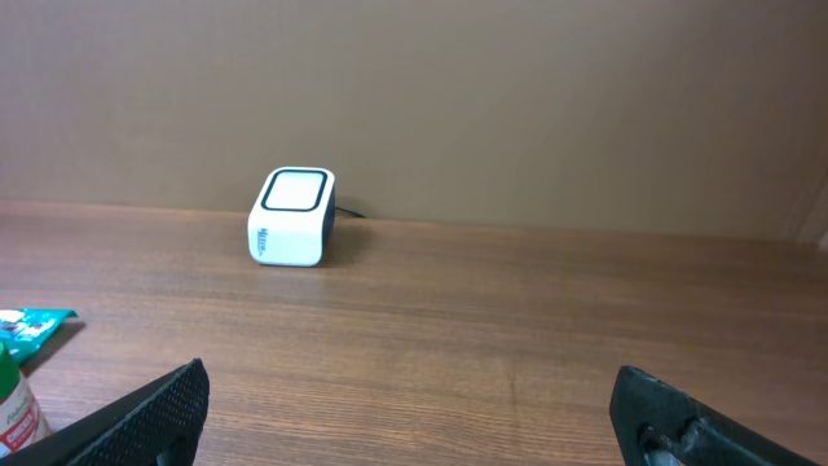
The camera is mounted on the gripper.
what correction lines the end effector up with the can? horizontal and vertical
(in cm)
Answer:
The offset is 22.7 cm to the left and 13.5 cm down.
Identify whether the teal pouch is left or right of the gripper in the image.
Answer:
I'd say left.
